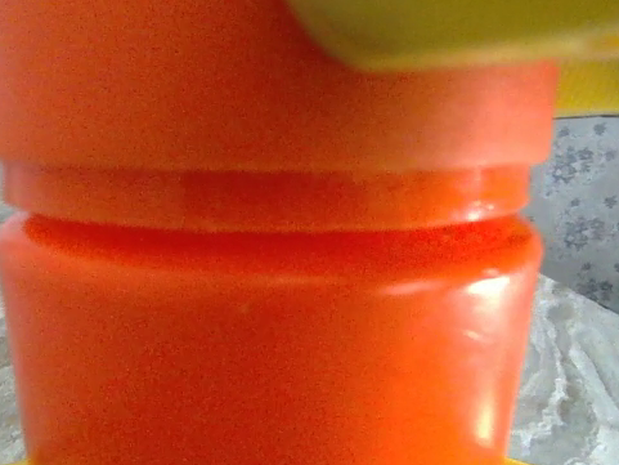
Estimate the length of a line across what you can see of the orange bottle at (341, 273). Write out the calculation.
Physical span: about 5.5 cm
Opposite edges: (0, 273), (535, 273)
Span in pixels = 535 - 0 = 535 px
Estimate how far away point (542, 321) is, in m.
0.519
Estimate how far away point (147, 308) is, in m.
0.044
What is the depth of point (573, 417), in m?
0.435
